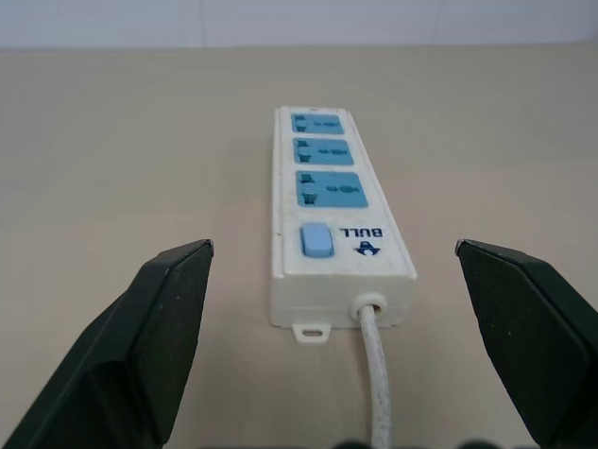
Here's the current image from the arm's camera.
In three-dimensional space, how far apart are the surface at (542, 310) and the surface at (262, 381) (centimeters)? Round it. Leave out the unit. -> 11
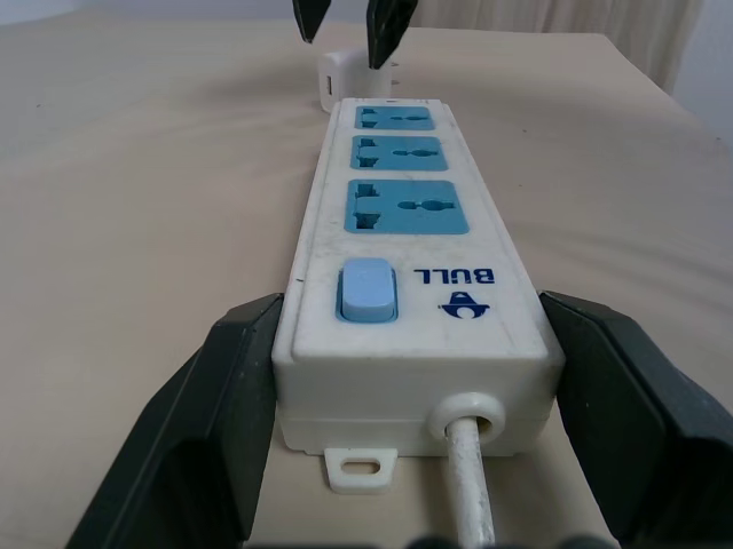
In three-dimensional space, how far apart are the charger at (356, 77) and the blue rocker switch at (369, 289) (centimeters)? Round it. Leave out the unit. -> 23
